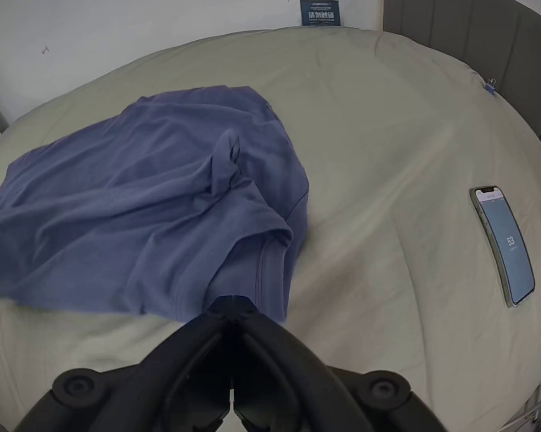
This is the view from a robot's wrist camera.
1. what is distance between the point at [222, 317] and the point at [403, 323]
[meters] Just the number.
0.139
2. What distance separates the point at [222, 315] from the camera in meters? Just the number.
0.084
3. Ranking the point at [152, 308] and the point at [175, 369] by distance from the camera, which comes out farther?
point at [152, 308]
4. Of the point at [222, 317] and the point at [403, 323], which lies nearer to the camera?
point at [222, 317]
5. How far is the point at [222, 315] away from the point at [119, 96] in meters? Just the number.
0.552
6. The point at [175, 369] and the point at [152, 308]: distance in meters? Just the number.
0.118
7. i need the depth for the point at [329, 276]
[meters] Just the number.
0.162
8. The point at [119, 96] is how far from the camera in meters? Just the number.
0.383
